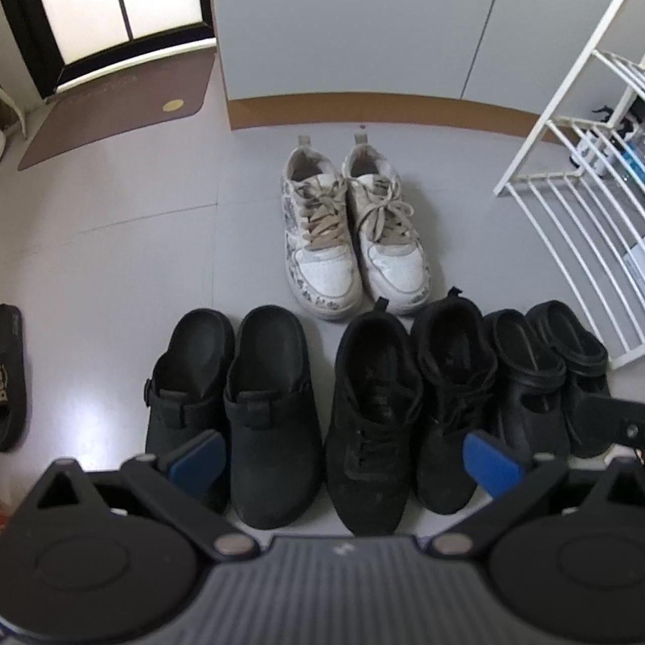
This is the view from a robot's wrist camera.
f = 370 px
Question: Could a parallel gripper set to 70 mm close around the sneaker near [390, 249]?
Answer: Nope

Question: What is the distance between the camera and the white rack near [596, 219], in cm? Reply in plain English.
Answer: The camera is separated from the white rack near [596, 219] by 64.2 cm.

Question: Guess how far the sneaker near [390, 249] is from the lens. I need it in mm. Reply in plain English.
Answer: The distance between the lens and the sneaker near [390, 249] is 526 mm.

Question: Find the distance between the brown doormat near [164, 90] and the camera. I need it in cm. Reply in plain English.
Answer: The camera sees the brown doormat near [164, 90] at a depth of 74.4 cm.

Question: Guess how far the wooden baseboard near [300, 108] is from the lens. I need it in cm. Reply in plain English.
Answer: From where the picture was taken, the wooden baseboard near [300, 108] is about 65.9 cm away.

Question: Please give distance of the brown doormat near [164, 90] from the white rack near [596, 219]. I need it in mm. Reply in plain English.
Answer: The segment joining the brown doormat near [164, 90] and the white rack near [596, 219] has a length of 1127 mm.

